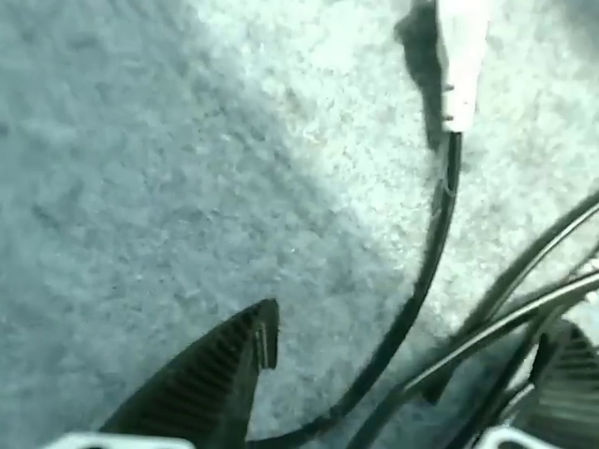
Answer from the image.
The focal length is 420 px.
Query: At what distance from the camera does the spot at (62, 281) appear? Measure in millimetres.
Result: 105
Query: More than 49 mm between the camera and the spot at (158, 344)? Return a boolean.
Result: true
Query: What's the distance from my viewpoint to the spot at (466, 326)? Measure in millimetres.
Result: 115
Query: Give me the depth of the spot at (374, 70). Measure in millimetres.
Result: 105
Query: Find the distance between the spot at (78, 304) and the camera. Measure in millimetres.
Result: 106
